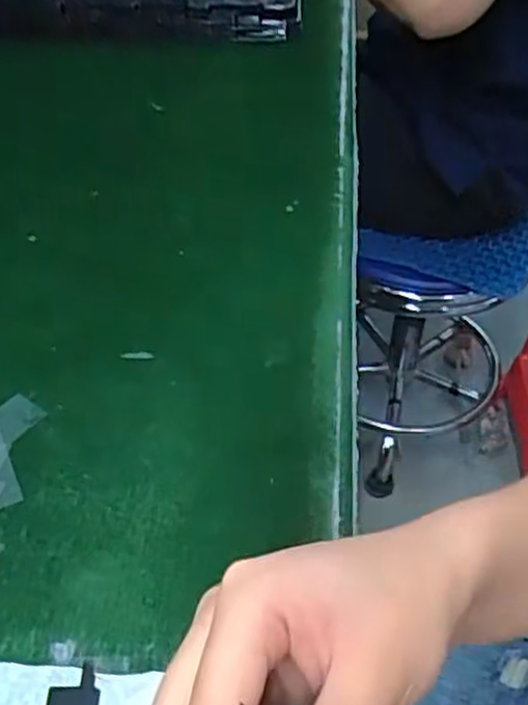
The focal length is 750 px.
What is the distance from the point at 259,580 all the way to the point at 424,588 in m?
0.053

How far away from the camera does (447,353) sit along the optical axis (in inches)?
53.53

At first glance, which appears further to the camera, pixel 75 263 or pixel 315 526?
pixel 75 263

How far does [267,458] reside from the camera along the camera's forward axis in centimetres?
33.6

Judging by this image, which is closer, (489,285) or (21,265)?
(21,265)

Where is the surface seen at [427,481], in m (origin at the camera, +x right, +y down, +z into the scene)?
(0.268, 0.211, 1.206)

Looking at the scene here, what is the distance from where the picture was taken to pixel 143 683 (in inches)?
10.32

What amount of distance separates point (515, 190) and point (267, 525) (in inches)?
28.79

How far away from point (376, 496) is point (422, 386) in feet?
0.646

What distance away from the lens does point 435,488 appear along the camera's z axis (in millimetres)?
1216

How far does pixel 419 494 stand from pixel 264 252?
874 millimetres

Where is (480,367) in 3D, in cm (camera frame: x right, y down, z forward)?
(39.1, 2.8, 135.3)

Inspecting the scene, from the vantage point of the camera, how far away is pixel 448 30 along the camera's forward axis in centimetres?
73.1

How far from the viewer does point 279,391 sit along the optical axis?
36.5 centimetres

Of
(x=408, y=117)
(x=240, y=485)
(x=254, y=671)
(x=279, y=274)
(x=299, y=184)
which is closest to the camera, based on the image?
(x=254, y=671)

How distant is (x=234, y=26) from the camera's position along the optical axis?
627mm

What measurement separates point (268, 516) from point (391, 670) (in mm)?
122

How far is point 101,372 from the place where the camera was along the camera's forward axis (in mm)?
374

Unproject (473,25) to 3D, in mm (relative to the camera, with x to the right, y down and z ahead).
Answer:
(194, -299, 726)

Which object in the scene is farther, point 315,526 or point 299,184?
point 299,184

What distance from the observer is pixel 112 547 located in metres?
0.304

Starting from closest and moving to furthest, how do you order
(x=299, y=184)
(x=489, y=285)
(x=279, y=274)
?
(x=279, y=274), (x=299, y=184), (x=489, y=285)

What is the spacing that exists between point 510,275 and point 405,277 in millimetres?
131
